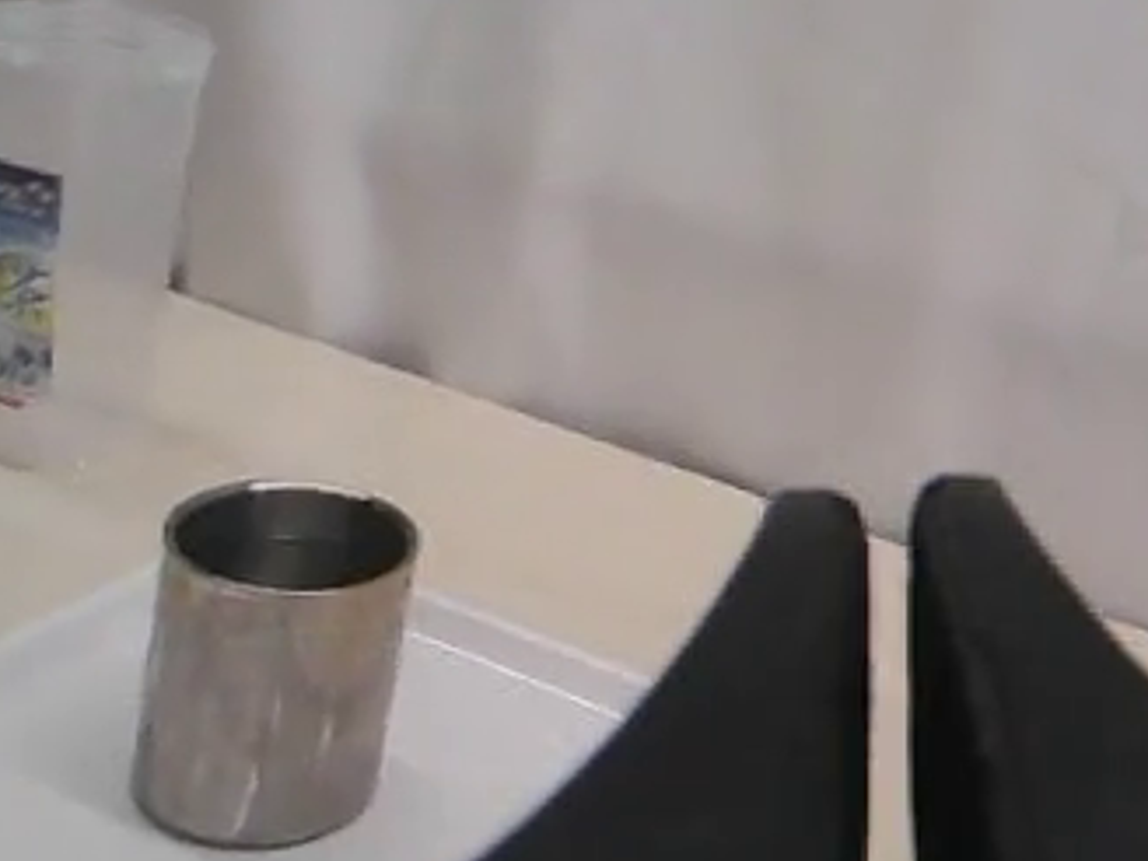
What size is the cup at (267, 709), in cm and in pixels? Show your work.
True size ≈ 10.3 cm
Edge pixels: (248, 846), (299, 486)
Size in the image = √((299 − 248)² + (846 − 486)²) = 364 px
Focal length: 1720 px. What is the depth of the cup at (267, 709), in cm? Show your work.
Depth = focal length × true size / size in the image = 1720 × 10.3 / 364 = 48.7 cm
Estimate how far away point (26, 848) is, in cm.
47.4
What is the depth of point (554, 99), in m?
0.80
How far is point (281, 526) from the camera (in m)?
0.53
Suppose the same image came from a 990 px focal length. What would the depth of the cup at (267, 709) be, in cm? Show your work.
Depth = focal length × true size / size in the image = 990 × 10.3 / 364 = 28.0 cm
